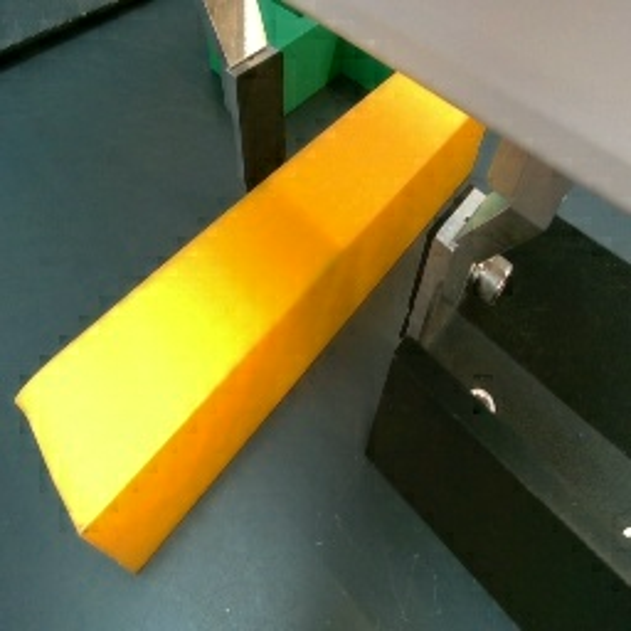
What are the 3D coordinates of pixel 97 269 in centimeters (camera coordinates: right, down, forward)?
(-9.1, -1.6, 16.5)

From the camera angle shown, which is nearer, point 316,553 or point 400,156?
point 316,553

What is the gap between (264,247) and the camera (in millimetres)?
123

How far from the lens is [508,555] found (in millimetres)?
97

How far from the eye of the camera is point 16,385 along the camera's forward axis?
0.459ft

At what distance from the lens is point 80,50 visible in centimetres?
24.6

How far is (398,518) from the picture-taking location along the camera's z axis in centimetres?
12.3

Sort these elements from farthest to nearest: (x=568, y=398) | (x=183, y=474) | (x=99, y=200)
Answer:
(x=99, y=200) → (x=568, y=398) → (x=183, y=474)

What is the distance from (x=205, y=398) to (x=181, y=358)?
0.012m

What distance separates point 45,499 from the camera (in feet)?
0.402

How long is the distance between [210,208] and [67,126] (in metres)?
0.098

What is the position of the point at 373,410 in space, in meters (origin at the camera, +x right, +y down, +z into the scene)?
(0.024, 0.025, 0.140)

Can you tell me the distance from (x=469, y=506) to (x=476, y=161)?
154 millimetres

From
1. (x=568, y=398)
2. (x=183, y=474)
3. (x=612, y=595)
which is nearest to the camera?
(x=612, y=595)

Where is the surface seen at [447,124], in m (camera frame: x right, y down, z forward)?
(0.057, -0.059, 0.156)

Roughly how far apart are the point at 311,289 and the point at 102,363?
0.199ft

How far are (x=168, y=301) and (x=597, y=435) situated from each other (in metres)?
0.144

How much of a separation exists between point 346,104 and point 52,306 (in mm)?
170

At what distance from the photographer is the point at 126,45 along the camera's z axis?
0.250 meters

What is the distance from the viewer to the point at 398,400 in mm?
101

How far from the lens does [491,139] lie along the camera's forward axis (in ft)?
0.707

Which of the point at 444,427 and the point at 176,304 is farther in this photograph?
the point at 176,304

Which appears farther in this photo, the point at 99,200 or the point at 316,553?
the point at 99,200
